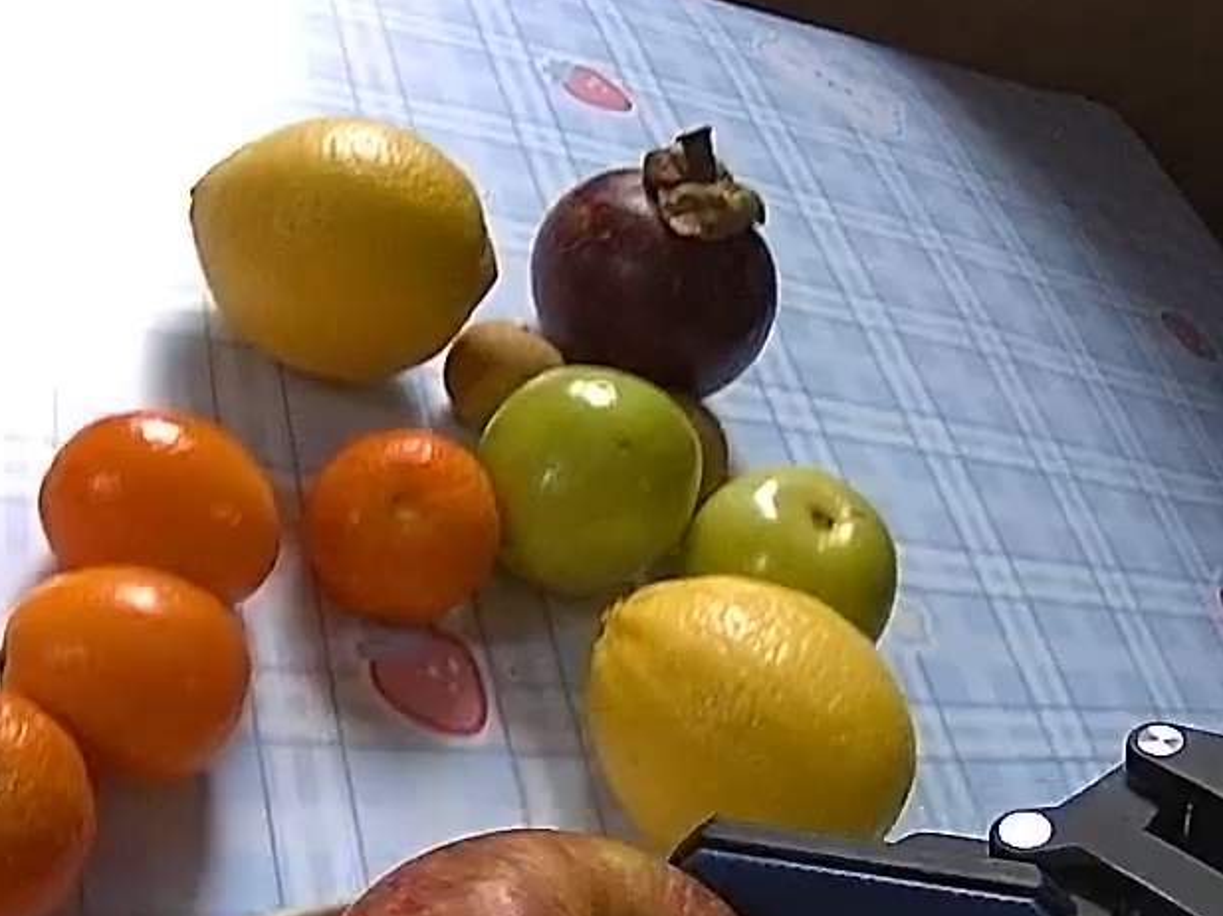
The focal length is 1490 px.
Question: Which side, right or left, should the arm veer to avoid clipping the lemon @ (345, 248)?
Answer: Right.

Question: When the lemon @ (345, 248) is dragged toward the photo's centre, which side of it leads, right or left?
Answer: Right.

